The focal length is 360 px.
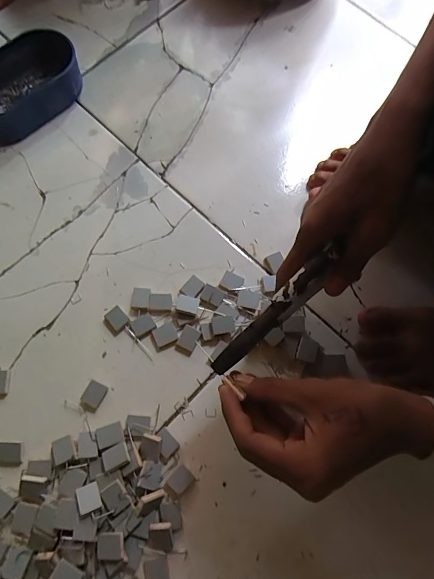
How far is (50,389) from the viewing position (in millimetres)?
375

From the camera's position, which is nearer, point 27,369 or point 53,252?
point 27,369

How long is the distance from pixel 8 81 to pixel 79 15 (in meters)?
0.150

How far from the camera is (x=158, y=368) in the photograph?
0.386 metres

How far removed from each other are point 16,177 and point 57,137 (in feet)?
0.236

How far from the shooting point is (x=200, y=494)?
0.352 m

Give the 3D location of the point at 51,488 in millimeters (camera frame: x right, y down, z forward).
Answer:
(-162, 195, 347)

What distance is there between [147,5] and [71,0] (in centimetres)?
10.6

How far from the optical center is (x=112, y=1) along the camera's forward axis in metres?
0.524

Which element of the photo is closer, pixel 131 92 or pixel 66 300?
pixel 66 300

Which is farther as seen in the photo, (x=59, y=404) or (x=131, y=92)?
(x=131, y=92)

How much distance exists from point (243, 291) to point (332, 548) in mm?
270

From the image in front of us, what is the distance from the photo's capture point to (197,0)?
0.542 m

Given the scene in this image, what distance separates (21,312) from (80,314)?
6.5 centimetres

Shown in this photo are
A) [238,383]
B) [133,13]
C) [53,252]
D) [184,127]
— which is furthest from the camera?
[133,13]

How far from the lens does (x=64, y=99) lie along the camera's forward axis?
47.1 centimetres

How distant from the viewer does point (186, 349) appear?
15.38 inches

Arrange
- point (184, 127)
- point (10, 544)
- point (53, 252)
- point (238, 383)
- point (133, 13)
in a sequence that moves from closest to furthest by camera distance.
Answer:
point (238, 383) < point (10, 544) < point (53, 252) < point (184, 127) < point (133, 13)

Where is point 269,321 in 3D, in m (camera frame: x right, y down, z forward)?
(0.044, 0.027, 0.300)

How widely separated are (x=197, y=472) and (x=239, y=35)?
0.568 m

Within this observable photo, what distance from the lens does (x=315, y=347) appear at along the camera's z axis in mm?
386

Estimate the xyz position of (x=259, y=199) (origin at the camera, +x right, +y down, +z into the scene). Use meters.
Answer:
(0.053, -0.112, 0.451)

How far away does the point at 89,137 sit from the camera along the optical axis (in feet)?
1.509
